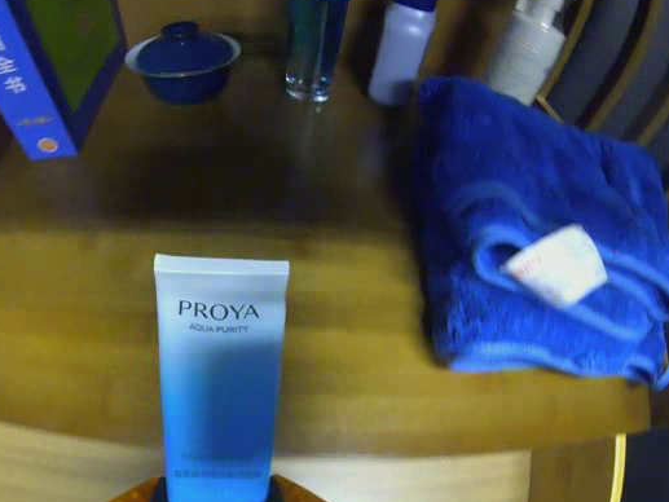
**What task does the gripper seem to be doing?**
Picking up or placing a tube

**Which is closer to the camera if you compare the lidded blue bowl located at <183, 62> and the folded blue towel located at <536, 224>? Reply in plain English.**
It's the folded blue towel.

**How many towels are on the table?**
There is one towel on the table.

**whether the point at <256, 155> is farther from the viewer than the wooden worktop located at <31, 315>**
yep

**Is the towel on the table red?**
No, it's blue.

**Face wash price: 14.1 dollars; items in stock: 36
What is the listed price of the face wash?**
The face wash is listed at 14.1 dollars.

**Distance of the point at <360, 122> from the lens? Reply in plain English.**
305 millimeters.

